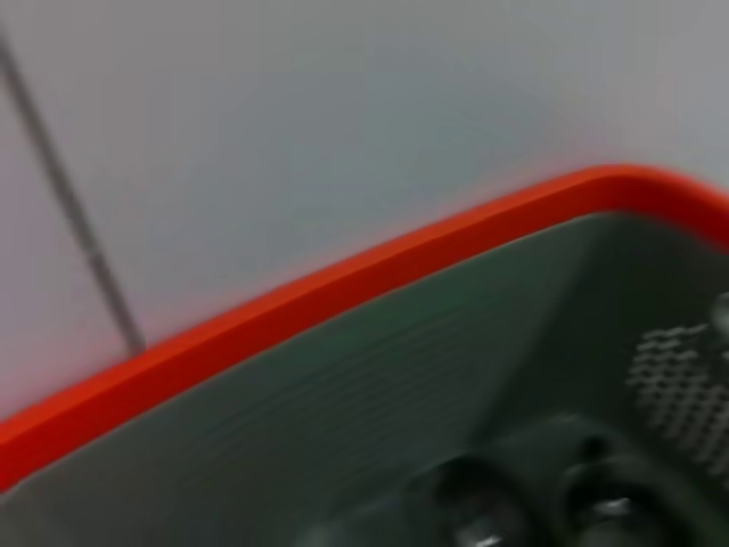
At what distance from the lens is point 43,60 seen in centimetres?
19.6

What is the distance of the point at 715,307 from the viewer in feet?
1.105

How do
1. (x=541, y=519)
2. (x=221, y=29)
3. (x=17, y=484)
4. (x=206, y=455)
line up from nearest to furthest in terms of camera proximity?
(x=221, y=29) < (x=17, y=484) < (x=206, y=455) < (x=541, y=519)

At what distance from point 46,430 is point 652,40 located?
303 millimetres

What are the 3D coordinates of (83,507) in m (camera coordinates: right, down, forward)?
(-0.111, 0.093, 0.284)

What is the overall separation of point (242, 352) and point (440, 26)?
14.6 centimetres

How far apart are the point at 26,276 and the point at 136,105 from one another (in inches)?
2.72

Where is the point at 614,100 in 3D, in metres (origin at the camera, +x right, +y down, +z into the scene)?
(0.122, -0.084, 0.332)

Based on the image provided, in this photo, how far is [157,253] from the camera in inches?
9.86

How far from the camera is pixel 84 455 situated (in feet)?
0.873

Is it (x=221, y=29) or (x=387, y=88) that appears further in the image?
(x=387, y=88)

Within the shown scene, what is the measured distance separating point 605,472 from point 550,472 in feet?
0.140

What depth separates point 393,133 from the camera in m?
0.274

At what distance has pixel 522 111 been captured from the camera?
0.303 m

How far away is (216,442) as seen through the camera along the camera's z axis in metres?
0.304

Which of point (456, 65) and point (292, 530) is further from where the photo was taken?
point (292, 530)

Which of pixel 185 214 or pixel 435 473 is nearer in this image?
pixel 185 214

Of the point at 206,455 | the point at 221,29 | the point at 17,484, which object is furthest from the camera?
the point at 206,455

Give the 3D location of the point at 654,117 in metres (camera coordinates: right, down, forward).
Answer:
(0.151, -0.081, 0.356)

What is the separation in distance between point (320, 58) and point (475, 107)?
0.258 feet

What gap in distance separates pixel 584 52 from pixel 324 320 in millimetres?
161

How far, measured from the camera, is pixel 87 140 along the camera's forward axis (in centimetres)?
21.5

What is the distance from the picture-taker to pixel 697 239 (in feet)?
1.079
